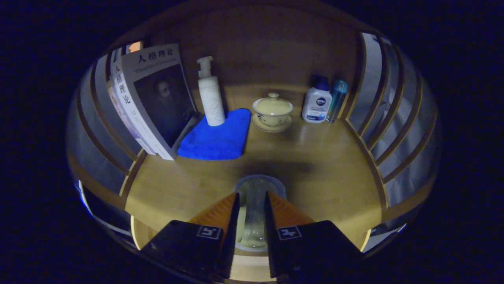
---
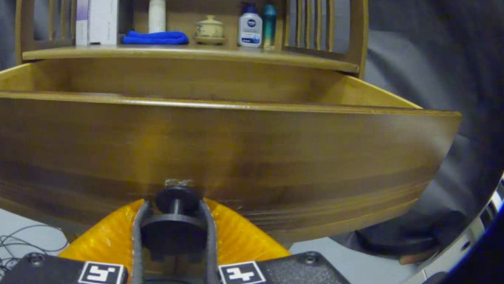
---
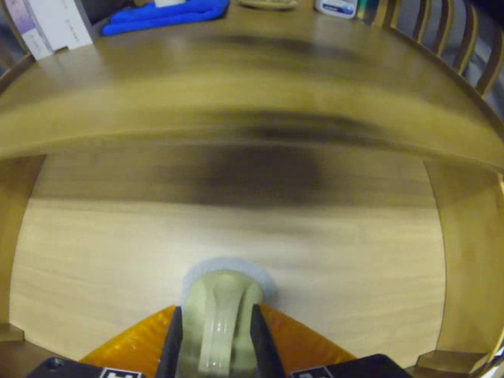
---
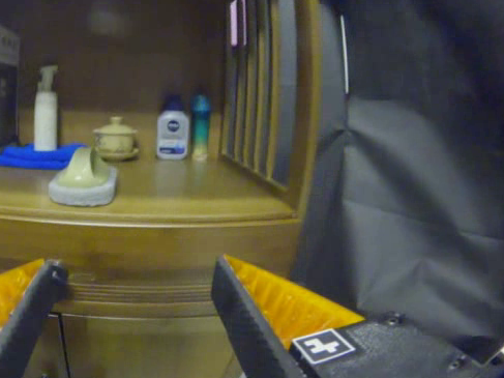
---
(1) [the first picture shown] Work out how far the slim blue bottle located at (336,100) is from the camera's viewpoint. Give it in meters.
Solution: 0.248
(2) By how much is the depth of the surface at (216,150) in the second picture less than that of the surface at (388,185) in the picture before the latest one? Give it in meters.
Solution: 0.098
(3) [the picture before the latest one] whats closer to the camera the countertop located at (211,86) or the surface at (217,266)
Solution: countertop located at (211,86)
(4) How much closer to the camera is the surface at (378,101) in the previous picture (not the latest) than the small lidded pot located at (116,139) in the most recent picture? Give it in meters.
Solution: 0.403
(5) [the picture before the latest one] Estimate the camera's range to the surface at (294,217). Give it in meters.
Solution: 0.209
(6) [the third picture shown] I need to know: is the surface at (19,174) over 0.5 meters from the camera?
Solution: no
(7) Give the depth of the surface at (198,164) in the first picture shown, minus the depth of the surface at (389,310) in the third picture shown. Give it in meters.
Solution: 0.052
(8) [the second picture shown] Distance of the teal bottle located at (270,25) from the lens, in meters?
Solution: 0.584
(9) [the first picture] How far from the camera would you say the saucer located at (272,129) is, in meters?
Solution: 0.262
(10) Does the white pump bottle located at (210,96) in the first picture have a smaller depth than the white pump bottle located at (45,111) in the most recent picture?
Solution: yes
